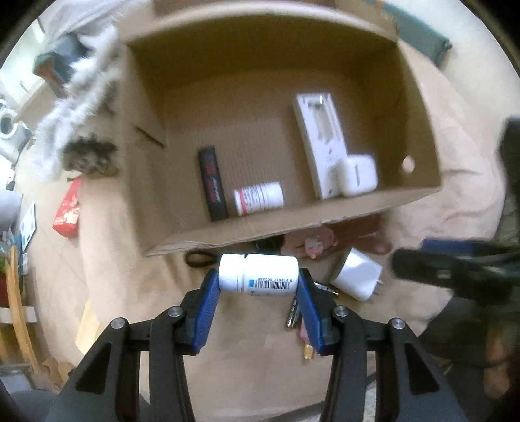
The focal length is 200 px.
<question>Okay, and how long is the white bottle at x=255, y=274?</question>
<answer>Around 0.05 meters</answer>
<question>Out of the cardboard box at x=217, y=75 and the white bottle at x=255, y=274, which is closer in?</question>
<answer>The white bottle</answer>
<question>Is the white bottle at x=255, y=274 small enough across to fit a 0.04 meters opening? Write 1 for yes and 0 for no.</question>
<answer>1</answer>
